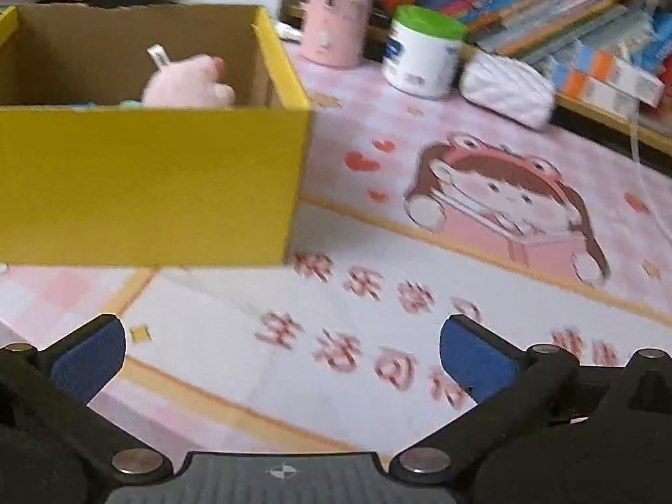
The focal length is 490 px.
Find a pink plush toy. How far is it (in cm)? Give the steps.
Location: (190, 82)
Opposite edges: (150, 76), (233, 89)
Span in the image = sqrt((233 - 150)^2 + (89 - 76)^2) = 84 px
Actual span ≈ 7.1 cm
Distance from the camera = focal length * actual span / span in the image = 490 * 7.1 / 84 = 41.4 cm
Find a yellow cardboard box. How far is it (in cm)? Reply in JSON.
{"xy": [108, 180], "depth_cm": 26.8}
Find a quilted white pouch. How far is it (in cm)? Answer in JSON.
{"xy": [511, 89], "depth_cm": 56.5}
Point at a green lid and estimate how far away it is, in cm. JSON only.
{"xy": [429, 23], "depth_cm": 55.8}
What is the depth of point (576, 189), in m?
0.482
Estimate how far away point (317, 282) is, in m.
0.325
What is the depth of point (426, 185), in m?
0.441
